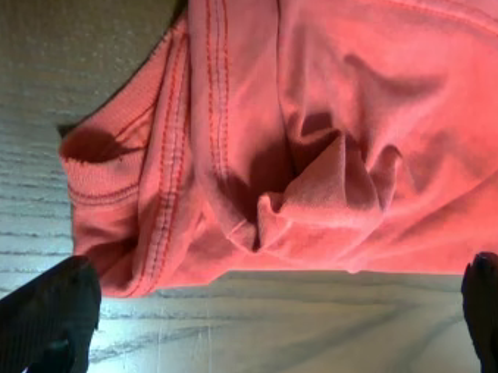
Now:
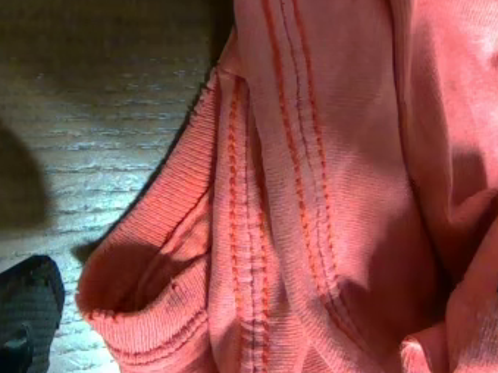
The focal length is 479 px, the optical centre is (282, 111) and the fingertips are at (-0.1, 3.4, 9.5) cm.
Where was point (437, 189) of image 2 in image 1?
[295, 122]
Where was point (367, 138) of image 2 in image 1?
[256, 79]
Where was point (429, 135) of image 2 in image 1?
[295, 89]
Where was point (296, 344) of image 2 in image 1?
[194, 206]
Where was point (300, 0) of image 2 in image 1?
out of view
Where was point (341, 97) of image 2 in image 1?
[243, 52]
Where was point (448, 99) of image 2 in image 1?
[311, 71]
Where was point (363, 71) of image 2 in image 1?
[258, 39]
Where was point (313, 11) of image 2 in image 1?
[233, 0]
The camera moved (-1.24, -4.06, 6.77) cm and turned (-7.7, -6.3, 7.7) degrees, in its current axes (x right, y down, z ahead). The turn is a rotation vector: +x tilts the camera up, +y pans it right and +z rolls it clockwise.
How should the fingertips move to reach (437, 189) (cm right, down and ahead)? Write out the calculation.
Same point in image 1: (295, 122)
Lens distortion: small
With the camera's turn undone = (295, 122) rotated by (7.7, 6.3, -7.7) degrees = (345, 52)
Disparity in y = 52 - 189 = -137 px
Pixels from centre = 52 - 111 = -59 px
Depth = (focal length * move down - pixels from centre * move ahead) / disparity = (479 * (-4.06) - (-59) * 6.77) / (-137) = (-1944.74 - (-399.43)) / (-137) = -1545.31 / (-137) = 11.3 cm
Right of the camera = (x - centre x) * depth / focal length = (437 - 282) * 11.3 / 479 = 3.7 cm
Down from the camera = (y - centre y) * depth / focal length = (189 - 111) * 11.3 / 479 = 1.8 cm
Offset = (right, down, depth) - fingertips = (3.7, 1.8, 11.3) - (-0.1, 3.4, 9.5) = (3.8, -1.6, 1.8) cm
Between the fingers? no
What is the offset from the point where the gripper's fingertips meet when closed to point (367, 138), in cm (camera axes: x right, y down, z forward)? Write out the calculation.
Same point in image 1: (256, 79)
Lens distortion: small
With the camera's turn undone = (256, 79) rotated by (7.7, 6.3, -7.7) degrees = (300, 14)
Disparity in y = 14 - 138 = -124 px
Pixels from centre = 14 - 111 = -97 px
Depth = (focal length * move down - pixels from centre * move ahead) / disparity = (479 * (-4.06) - (-97) * 6.77) / (-124) = (-1944.74 - (-656.69)) / (-124) = -1288.05 / (-124) = 10.4 cm
Right of the camera = (x - centre x) * depth / focal length = (367 - 282) * 10.4 / 479 = 1.8 cm
Down from the camera = (y - centre y) * depth / focal length = (138 - 111) * 10.4 / 479 = 0.6 cm
Offset = (right, down, depth) - fingertips = (1.8, 0.6, 10.4) - (-0.1, 3.4, 9.5) = (1.9, -2.8, 0.9) cm
Between the fingers? no
